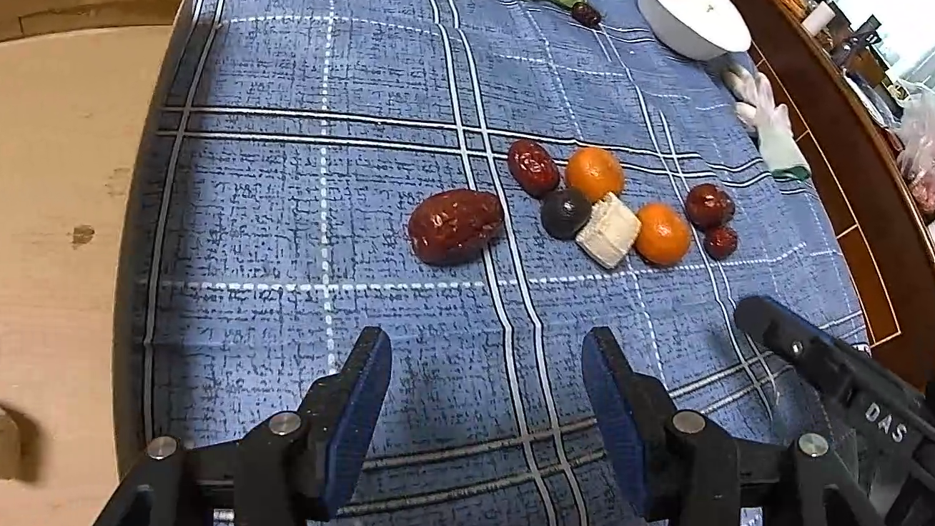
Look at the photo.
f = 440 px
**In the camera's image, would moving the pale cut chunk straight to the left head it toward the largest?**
yes

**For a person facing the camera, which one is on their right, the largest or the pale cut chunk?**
the largest

